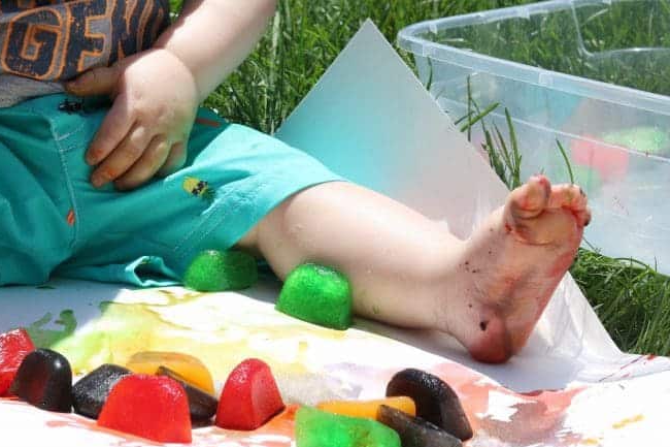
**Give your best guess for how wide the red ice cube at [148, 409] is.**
52 mm

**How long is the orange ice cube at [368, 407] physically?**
60 mm

